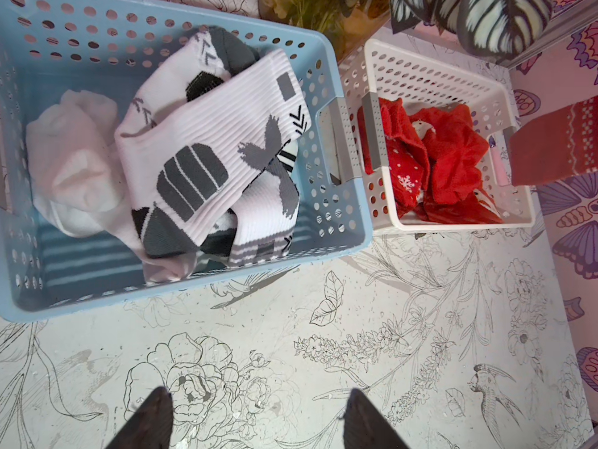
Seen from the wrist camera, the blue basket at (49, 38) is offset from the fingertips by 0.168 meters to the left.
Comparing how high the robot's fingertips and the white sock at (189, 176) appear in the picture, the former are lower.
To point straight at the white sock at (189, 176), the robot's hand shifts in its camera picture up.
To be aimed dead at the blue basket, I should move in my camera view up.
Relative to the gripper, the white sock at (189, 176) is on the left.
